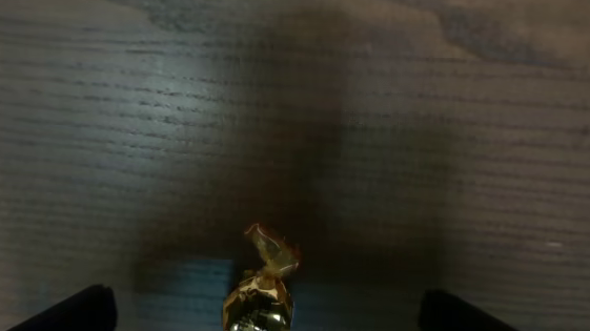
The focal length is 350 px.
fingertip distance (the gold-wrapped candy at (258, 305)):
0.6cm
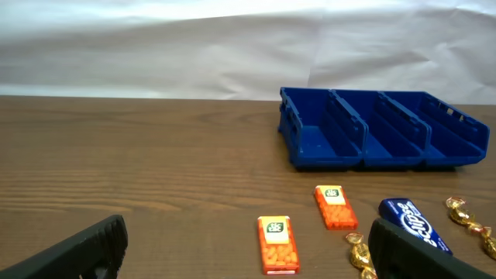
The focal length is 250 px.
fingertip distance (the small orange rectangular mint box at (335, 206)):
25.7cm
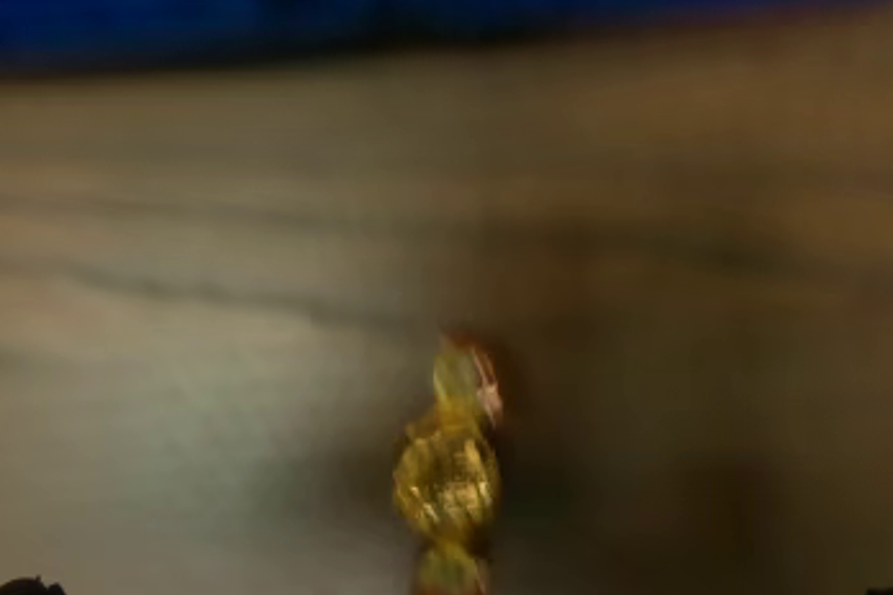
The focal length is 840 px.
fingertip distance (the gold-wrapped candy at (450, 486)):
6.4cm
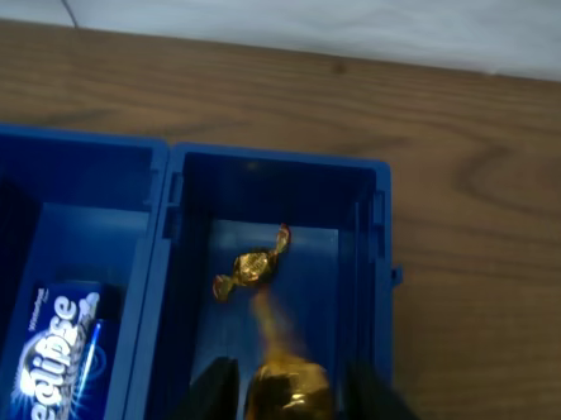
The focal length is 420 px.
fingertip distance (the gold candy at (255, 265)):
14.7cm
